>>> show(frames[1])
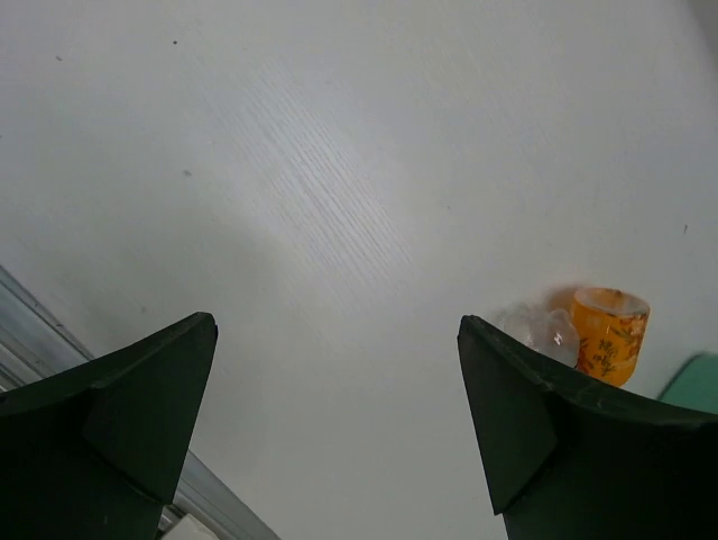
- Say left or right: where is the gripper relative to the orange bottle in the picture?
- left
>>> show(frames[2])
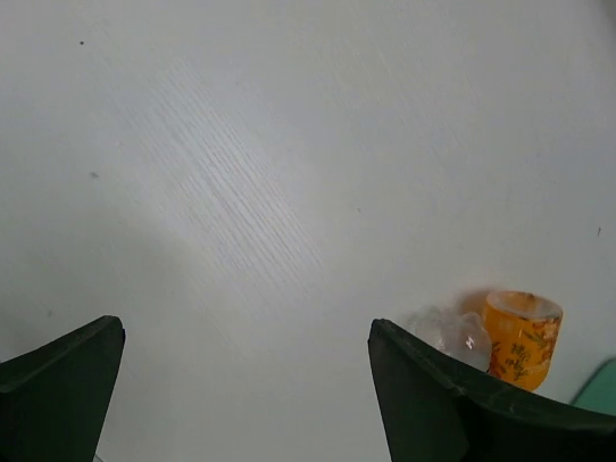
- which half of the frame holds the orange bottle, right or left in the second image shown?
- right
